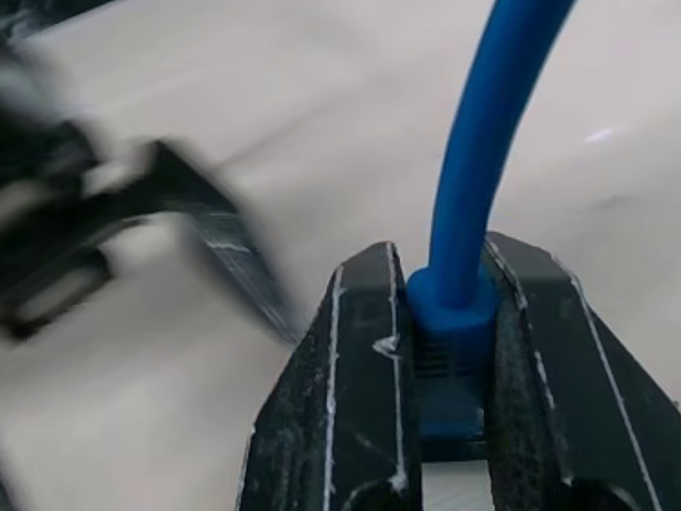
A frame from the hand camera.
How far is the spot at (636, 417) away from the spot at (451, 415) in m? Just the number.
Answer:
0.025
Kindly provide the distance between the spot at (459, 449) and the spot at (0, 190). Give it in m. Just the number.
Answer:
0.128
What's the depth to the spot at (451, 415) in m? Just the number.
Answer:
0.084
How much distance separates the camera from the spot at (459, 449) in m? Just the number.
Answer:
0.087
